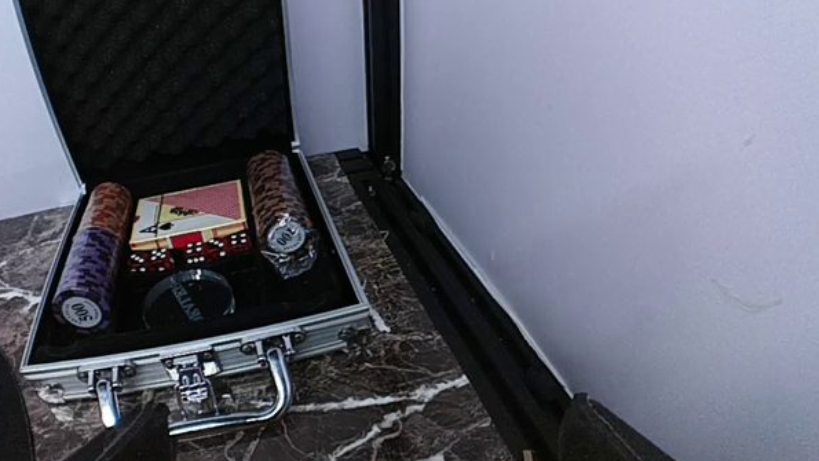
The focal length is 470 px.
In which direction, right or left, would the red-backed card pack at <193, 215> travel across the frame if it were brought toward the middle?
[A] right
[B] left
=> [A] right
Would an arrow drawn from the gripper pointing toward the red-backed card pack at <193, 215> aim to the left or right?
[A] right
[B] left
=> [B] left
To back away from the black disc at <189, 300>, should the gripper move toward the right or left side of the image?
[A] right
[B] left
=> [A] right
